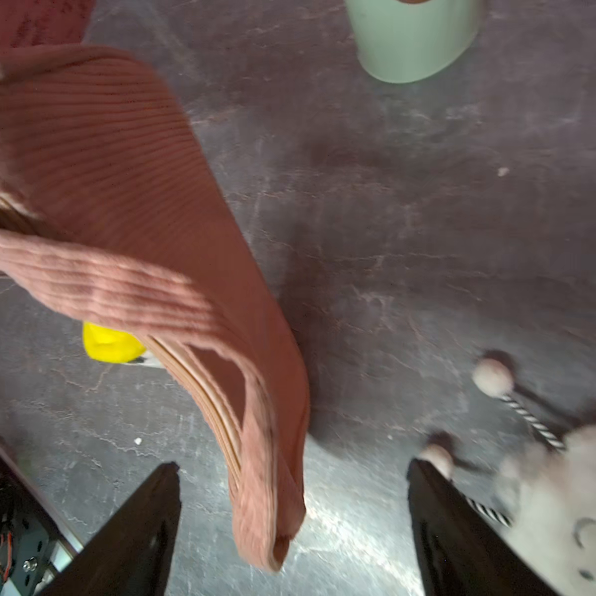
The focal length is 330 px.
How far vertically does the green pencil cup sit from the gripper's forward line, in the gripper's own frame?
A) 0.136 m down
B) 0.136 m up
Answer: B)
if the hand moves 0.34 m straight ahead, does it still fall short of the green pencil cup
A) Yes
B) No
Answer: B)
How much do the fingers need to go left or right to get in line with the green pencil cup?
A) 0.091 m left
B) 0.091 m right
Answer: B)
